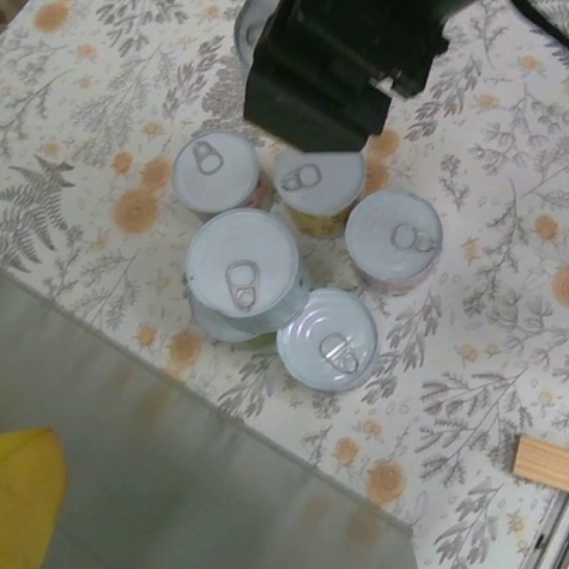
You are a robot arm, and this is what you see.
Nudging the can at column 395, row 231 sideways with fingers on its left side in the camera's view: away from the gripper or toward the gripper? away from the gripper
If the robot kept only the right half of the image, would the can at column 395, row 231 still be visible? yes
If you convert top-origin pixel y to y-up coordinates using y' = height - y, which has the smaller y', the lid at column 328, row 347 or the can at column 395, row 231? the lid
